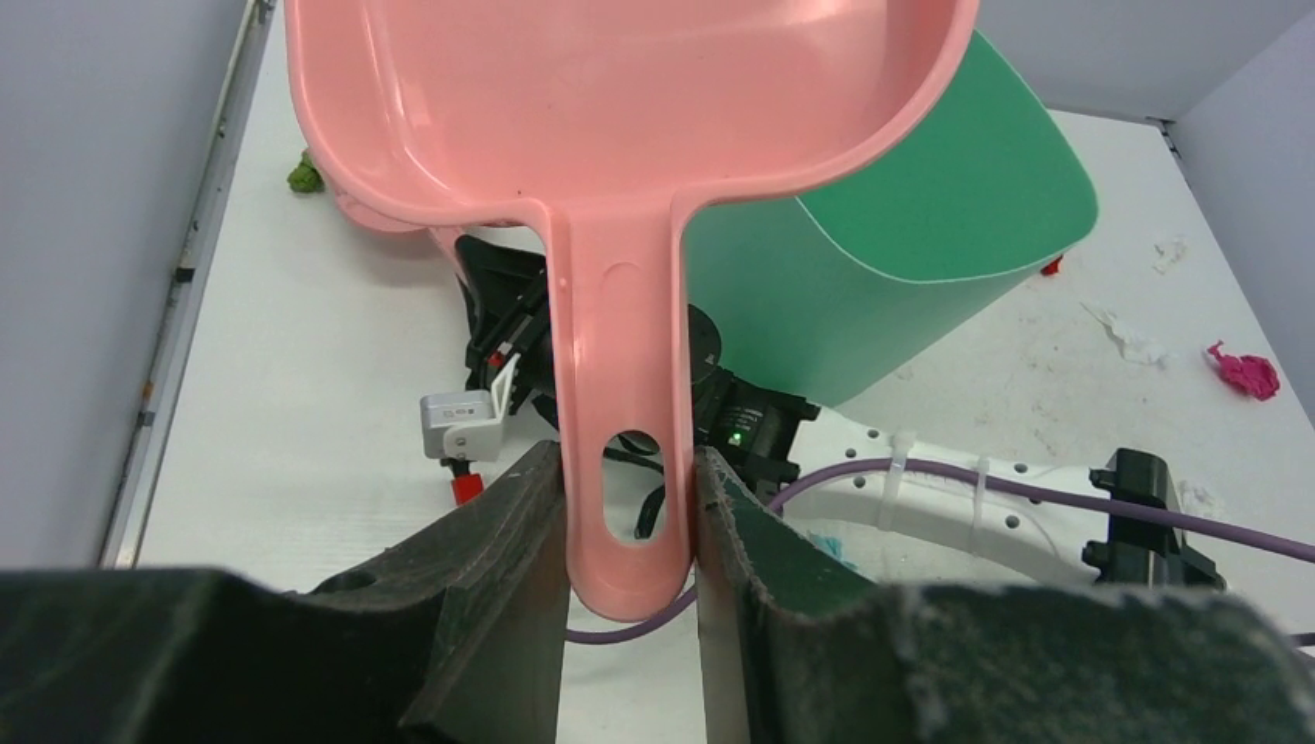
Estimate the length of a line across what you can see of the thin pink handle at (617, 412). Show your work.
Actual size ≈ 2.5 cm
Opposite edges: (558, 417), (690, 408)
Size in the image = sqrt((690 - 558)^2 + (417 - 408)^2) = 132 px
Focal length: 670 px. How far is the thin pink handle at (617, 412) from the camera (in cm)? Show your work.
Distance = focal length * actual size / size in the image = 670 * 2.5 / 132 = 12.7 cm
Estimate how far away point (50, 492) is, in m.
0.414
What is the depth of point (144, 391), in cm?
51.4
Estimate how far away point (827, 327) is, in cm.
38.3
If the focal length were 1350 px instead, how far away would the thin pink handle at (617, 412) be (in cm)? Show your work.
Distance = focal length * actual size / size in the image = 1350 * 2.5 / 132 = 25.6 cm
